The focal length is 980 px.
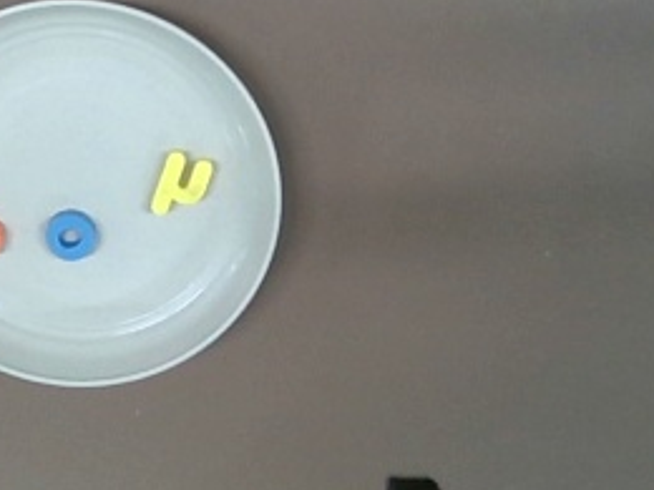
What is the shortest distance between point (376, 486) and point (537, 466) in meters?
0.088

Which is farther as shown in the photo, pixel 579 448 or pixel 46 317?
pixel 579 448

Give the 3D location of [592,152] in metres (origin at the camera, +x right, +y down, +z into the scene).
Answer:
(0.130, -0.048, 0.508)

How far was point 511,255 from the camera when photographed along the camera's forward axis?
1.717ft

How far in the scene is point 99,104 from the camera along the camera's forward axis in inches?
18.21

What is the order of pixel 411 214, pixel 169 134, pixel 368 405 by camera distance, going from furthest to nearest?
pixel 368 405 → pixel 411 214 → pixel 169 134

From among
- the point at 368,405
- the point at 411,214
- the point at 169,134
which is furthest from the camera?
the point at 368,405

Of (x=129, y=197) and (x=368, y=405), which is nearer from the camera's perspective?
(x=129, y=197)

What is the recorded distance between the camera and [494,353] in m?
0.543

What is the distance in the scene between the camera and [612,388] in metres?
0.559

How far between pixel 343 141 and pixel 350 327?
102 millimetres

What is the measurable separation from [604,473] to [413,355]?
131 millimetres

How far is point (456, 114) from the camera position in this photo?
0.492 m

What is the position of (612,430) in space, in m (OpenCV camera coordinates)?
(0.151, 0.099, 0.569)

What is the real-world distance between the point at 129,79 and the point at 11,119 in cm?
6.2

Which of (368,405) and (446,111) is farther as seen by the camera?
(368,405)

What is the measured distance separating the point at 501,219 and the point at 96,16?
0.749ft

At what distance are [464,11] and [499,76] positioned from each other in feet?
0.123

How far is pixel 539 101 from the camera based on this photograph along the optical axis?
1.625 feet

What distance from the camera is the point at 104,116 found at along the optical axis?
465mm

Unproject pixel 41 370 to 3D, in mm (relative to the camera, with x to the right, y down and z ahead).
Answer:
(-148, 65, 497)

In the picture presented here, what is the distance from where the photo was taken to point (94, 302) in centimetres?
50.0

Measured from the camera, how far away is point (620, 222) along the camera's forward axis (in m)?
0.524
